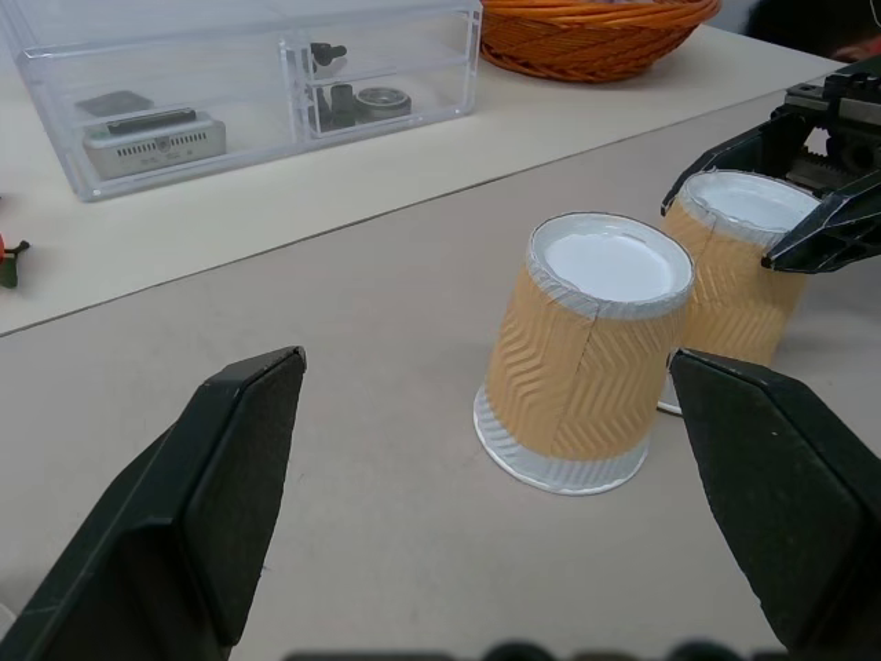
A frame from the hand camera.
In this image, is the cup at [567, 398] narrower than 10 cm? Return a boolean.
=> True
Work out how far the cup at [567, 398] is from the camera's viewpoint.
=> 0.180 m
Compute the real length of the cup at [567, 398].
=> 0.103 m
